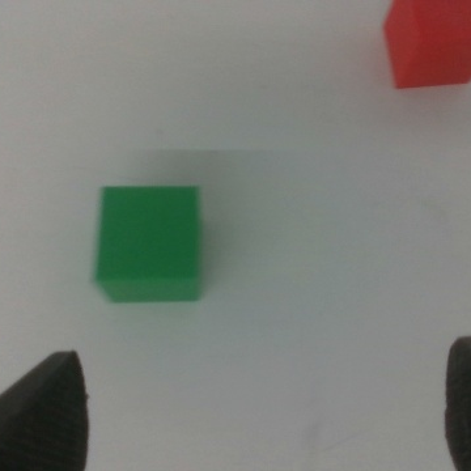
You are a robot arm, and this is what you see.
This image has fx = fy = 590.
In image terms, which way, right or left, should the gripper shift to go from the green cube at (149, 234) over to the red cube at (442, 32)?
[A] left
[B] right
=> [B] right
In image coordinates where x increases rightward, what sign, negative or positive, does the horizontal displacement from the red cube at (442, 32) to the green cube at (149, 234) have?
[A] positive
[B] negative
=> [B] negative
